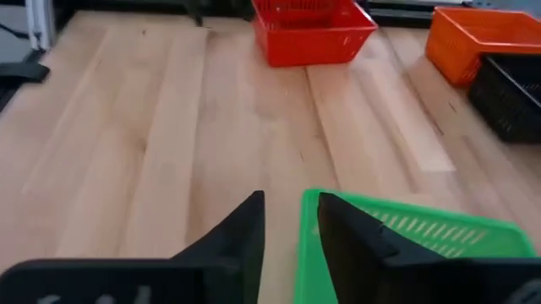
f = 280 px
Q1. fingertips to the green basket at (x=457, y=235), full move in tool frame pls
Use millimetres. Answer in a sentence.
A1. It's 125 mm right, 67 mm down and 66 mm forward.

Q2. From the camera, how far is the black basket at (x=504, y=95)? Use millimetres. Tell me briefly.
A2. Estimated at 311 mm.

Q3. Determine the vertical component, in the gripper camera image, of the black basket at (x=504, y=95)'s offset from the gripper's pointing line. Use millimetres. Tell me briefly.
A3. Looks like 9 mm up.

Q4. Side offset from my fingertips to the black basket at (x=504, y=95)? Use millimetres. Tell me briefly.
A4. Close to 258 mm right.

